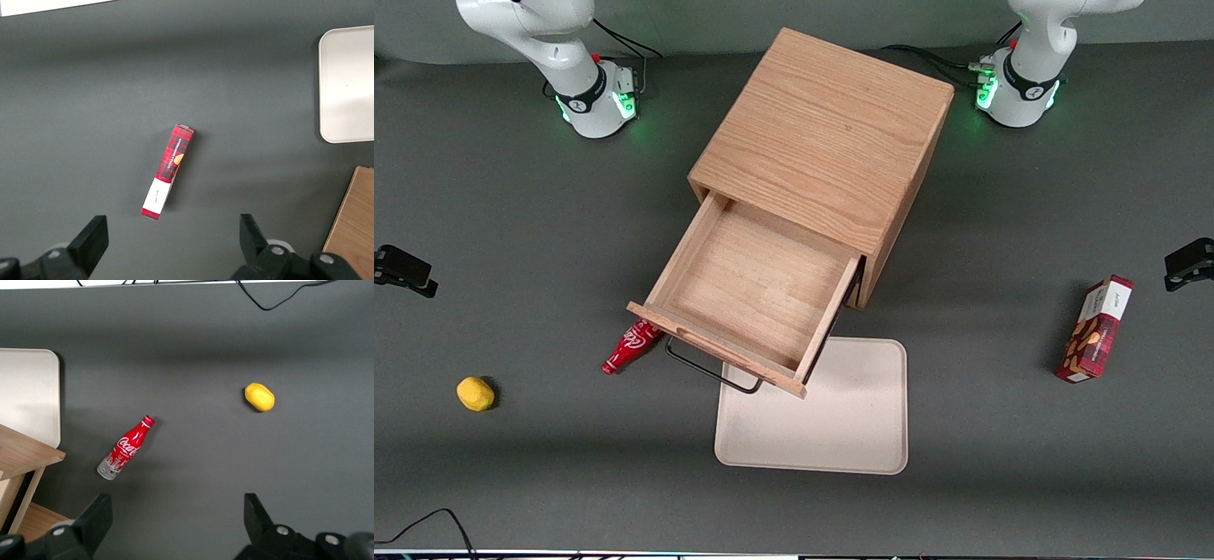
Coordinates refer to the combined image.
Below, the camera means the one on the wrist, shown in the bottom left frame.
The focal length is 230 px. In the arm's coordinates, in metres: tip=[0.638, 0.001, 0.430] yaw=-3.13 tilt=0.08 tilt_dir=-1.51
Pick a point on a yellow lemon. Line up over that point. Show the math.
Yellow lemon: pixel (259, 397)
Spot straight below the gripper: (187, 431)
Error right in the image ≈ 0.179 m
Error up in the image ≈ 0.086 m
Image right, in the arm's axes = (cos(yaw), sin(yaw)) = (cos(-3.13), sin(-3.13)) = (-1.000, -0.012)
Image up, in the arm's axes = (-sin(yaw), cos(yaw)) = (0.012, -1.000)
Move = error right * image right + error up * image up = 0.179 * (-1.000, -0.012) + 0.086 * (0.012, -1.000) = (-0.178, -0.088) m
Goal = tip + move = (0.638, 0.001) + (-0.178, -0.088) = (0.460, -0.087) m
Length of the move = sqrt((-0.178)^2 + (-0.088)^2) = 0.199 m
Lined up to begin with (within 0.02 m)? 0.199 >= 0.02, so no
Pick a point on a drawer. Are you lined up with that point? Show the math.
Drawer: pixel (26, 455)
Spot straight below the gripper: (187, 431)
Error right in the image ≈ -0.262 m
Error up in the image ≈ -0.011 m
Image right, in the arm's axes = (cos(yaw), sin(yaw)) = (cos(-3.13), sin(-3.13)) = (-1.000, -0.012)
Image up, in the arm's axes = (-sin(yaw), cos(yaw)) = (0.012, -1.000)
Move = error right * image right + error up * image up = -0.262 * (-1.000, -0.012) + (-0.011) * (0.012, -1.000) = (0.262, 0.014) m
Goal = tip + move = (0.638, 0.001) + (0.262, 0.014) = (0.900, 0.015) m
Length of the move = sqrt(0.262^2 + 0.014^2) = 0.262 m
Lined up (within 0.02 m)? 0.262 >= 0.02, so no
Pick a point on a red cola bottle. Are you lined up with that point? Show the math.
Red cola bottle: pixel (124, 449)
Spot straight below the gripper: (187, 431)
Error right in the image ≈ -0.155 m
Error up in the image ≈ -0.037 m
Image right, in the arm's axes = (cos(yaw), sin(yaw)) = (cos(-3.13), sin(-3.13)) = (-1.000, -0.012)
Image up, in the arm's axes = (-sin(yaw), cos(yaw)) = (0.012, -1.000)
Move = error right * image right + error up * image up = -0.155 * (-1.000, -0.012) + (-0.037) * (0.012, -1.000) = (0.155, 0.039) m
Goal = tip + move = (0.638, 0.001) + (0.155, 0.039) = (0.793, 0.040) m
Length of the move = sqrt(0.155^2 + 0.039^2) = 0.160 m
Lined up (within 0.02 m)? 0.160 >= 0.02, so no
